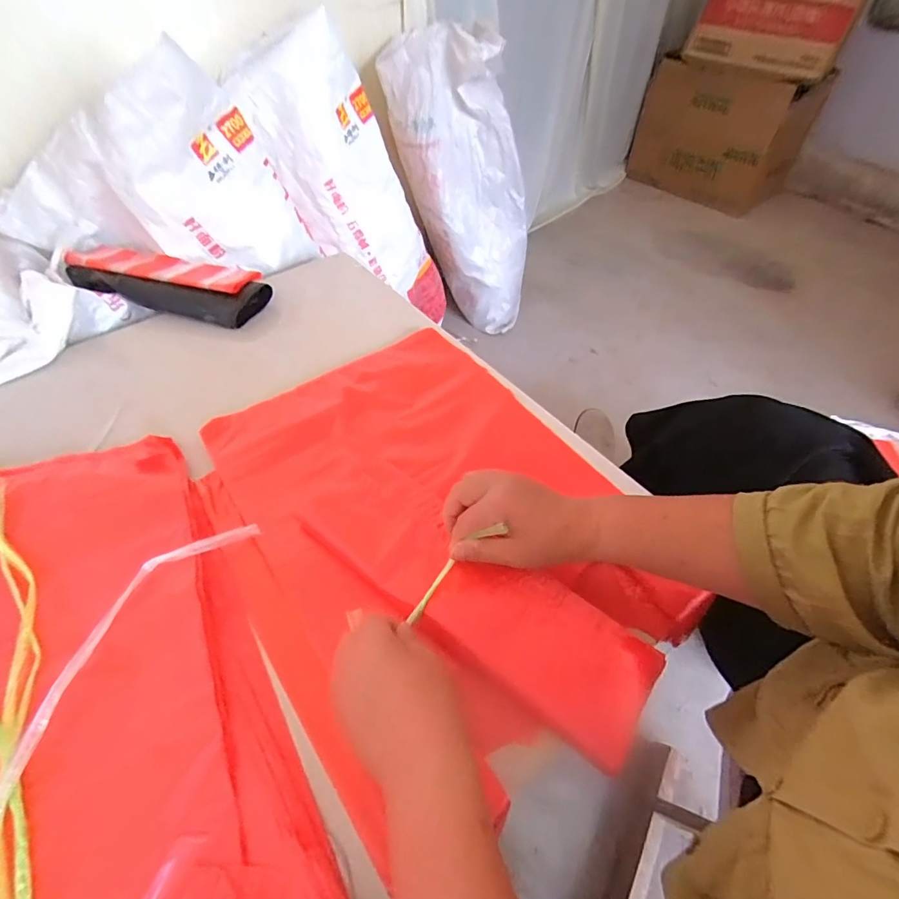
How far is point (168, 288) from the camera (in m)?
0.704
